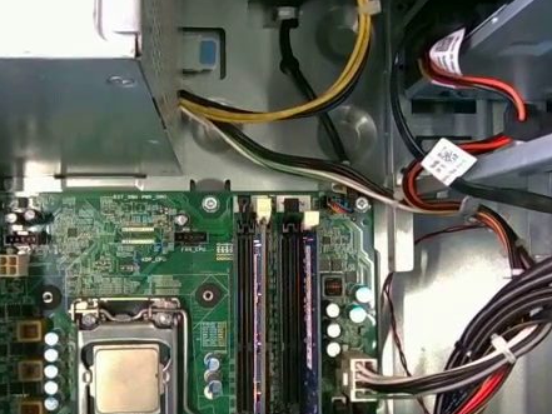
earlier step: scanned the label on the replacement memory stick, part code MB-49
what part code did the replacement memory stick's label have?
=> MB-49
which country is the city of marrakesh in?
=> marrakesh is in morocco.
Could you work out the distance between the processor socket seen at (x=132, y=379) and the spot at (x=90, y=180)? A rough figure will do. Write numbers in words.
=> Ten centimetres.
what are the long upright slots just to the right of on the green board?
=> the processor and its socket
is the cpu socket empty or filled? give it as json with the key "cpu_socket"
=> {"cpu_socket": "filled"}
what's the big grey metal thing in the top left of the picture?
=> it looks like the computer's power supply, a metal box with cables coming out of its side.
